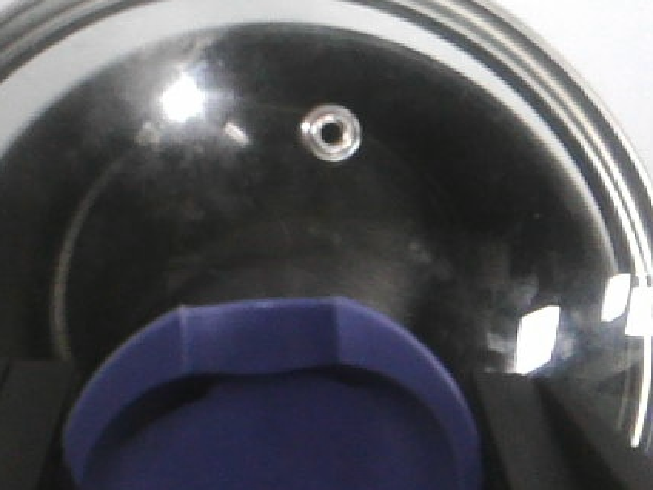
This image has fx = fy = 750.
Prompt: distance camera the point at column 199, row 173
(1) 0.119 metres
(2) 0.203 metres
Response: (2)

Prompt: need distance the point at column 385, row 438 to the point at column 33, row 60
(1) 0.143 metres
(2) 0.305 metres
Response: (1)

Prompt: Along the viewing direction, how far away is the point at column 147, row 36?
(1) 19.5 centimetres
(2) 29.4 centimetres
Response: (1)

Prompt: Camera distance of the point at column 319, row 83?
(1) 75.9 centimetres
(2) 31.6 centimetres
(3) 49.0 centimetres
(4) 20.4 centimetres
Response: (4)

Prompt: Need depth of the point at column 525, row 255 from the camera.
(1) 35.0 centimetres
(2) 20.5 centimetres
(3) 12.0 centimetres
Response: (2)

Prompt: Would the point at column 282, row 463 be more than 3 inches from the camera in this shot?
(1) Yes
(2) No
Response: (1)

